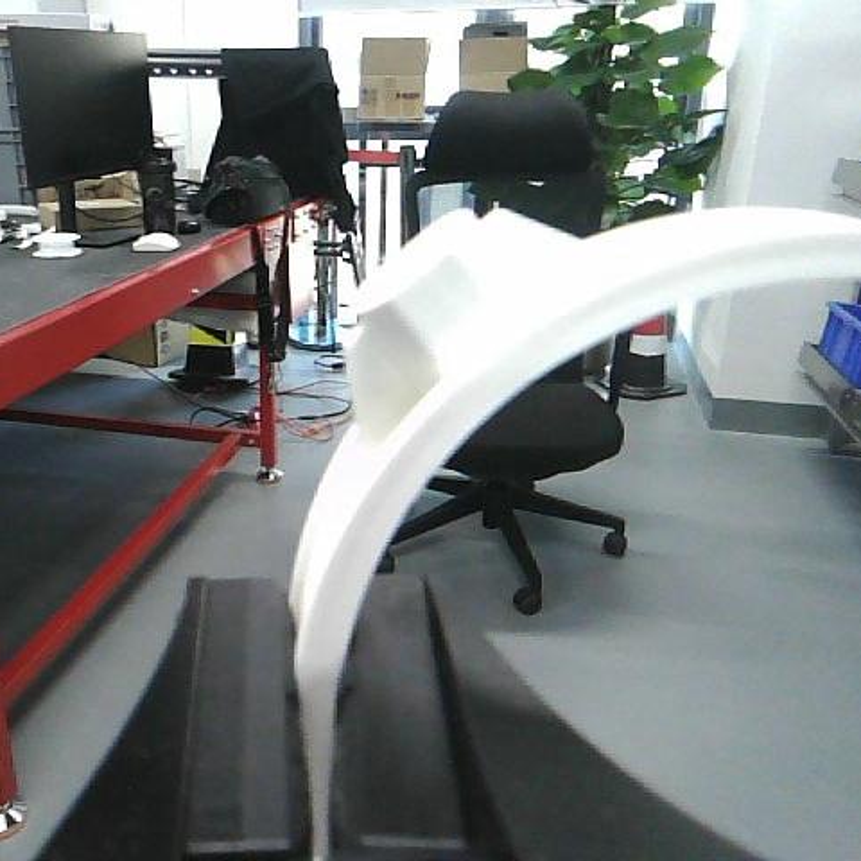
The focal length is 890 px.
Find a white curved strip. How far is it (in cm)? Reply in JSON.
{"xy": [490, 300], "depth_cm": 9.2}
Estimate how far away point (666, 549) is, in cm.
217.8
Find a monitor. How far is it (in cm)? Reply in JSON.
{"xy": [81, 79], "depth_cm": 192.1}
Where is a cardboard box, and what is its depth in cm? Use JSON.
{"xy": [391, 94], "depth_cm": 325.1}
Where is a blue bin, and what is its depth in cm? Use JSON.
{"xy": [854, 341], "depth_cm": 224.1}
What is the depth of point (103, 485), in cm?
251.4
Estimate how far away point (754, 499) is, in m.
2.409
